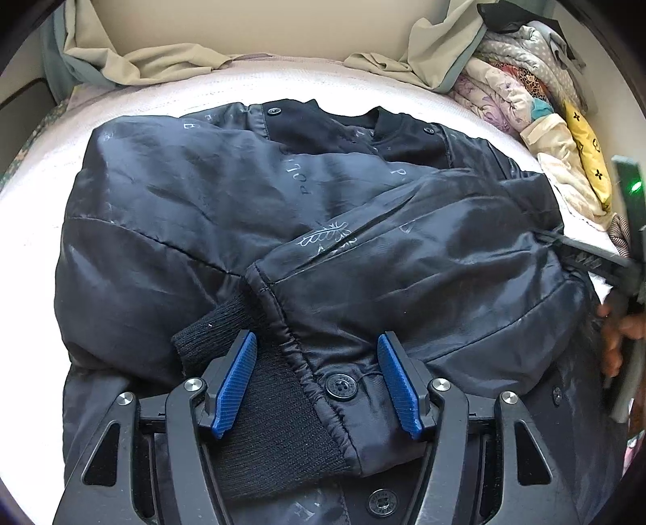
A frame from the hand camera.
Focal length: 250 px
Going straight from the button at pixel [341, 386] to the dark padded jacket at pixel [202, 202] covers 11.3 cm.
In this photo, of the button at pixel [341, 386] and the dark padded jacket at pixel [202, 202], the one closer to the camera is the button.
In this photo, of the point at [332, 285] and the point at [370, 463], the one closer to the camera is the point at [370, 463].
The depth at the point at [410, 122] is 25.0 cm.
